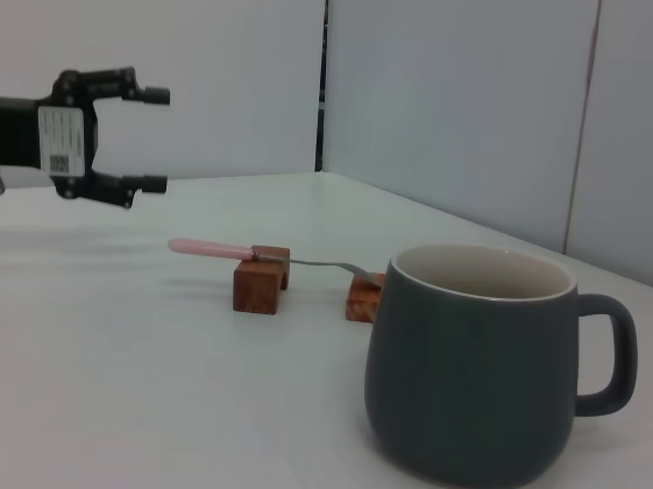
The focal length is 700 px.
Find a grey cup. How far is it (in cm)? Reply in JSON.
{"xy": [466, 373], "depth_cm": 27.9}
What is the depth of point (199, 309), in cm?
47.3
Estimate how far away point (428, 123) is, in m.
0.78
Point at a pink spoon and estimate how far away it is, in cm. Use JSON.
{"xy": [222, 247], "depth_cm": 48.9}
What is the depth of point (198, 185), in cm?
84.6
